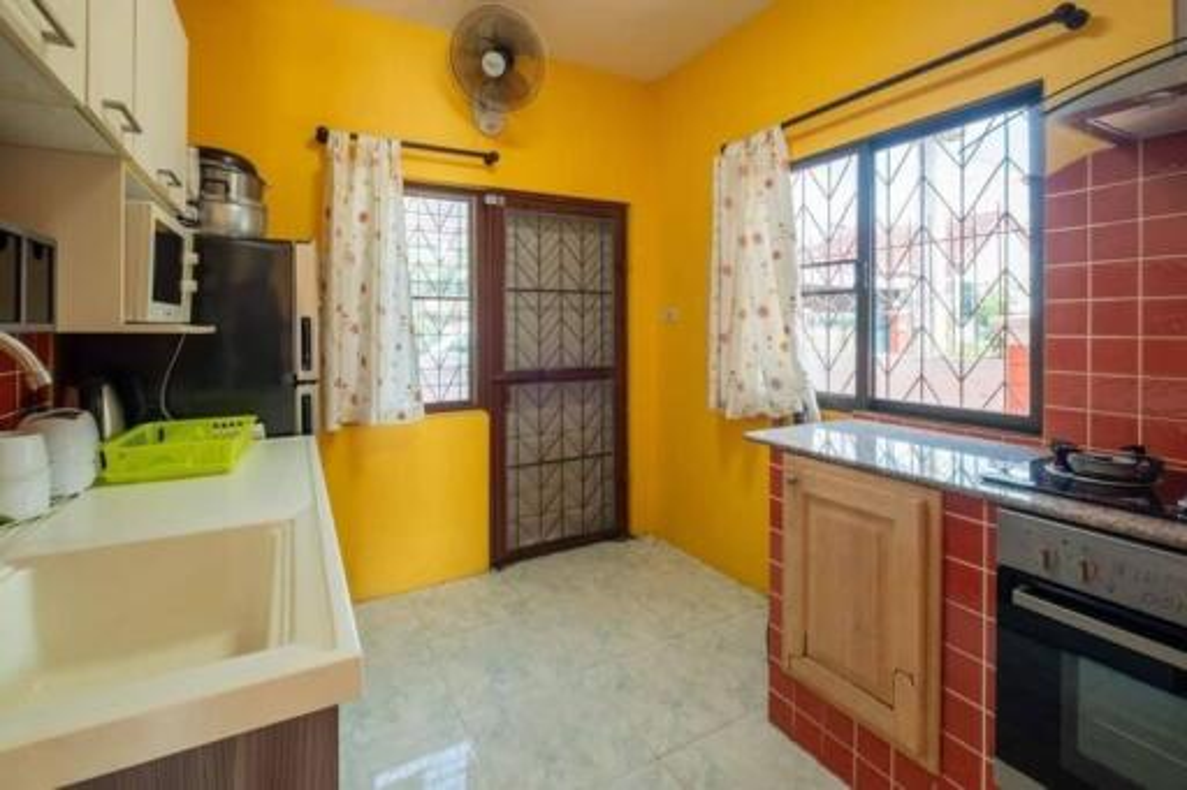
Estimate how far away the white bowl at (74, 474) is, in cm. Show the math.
Edge pixels: (49, 471), (99, 471)
Physical size ≈ 11.6 cm
Size in the image = 99 − 49 = 50 px
Focal length ≈ 610 px
Distance = focal length × physical size ÷ size in the image = 610 × 11.6 ÷ 50 = 141.5 cm
